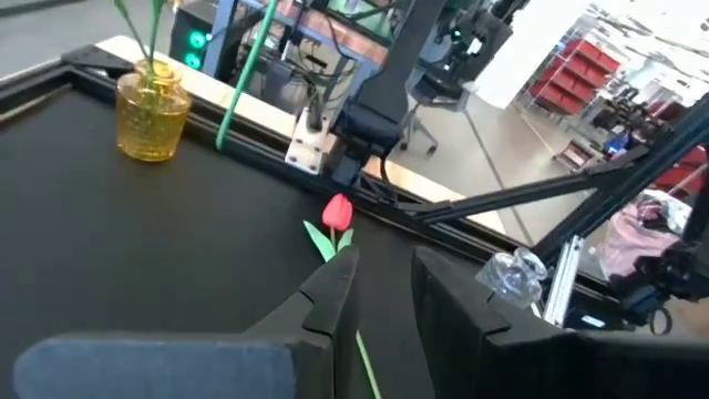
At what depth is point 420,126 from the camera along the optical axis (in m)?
3.403

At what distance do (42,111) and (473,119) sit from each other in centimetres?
473.9

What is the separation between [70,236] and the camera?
30.3 cm

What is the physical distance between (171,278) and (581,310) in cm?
66.5

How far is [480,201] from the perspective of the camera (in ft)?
1.741

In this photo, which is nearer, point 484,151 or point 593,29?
point 484,151

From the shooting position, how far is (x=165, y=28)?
2702 mm

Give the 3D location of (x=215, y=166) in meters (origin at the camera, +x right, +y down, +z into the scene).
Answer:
(-0.179, -0.045, 0.453)

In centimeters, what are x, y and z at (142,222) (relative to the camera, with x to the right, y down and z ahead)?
(-20.8, 1.9, 34.6)

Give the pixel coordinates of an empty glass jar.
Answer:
[512, 273]

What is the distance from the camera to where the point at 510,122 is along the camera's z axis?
17.099ft

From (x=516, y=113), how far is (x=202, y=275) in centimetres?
610.6

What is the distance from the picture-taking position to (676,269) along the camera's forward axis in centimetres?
60.9

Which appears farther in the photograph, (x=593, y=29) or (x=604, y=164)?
(x=593, y=29)

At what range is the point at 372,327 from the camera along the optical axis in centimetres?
38.0

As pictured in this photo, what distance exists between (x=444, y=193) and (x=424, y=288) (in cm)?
61.6

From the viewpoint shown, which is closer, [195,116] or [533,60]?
[195,116]

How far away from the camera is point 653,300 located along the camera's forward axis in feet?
2.093

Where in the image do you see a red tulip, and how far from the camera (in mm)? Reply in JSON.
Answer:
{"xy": [338, 211], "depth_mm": 451}
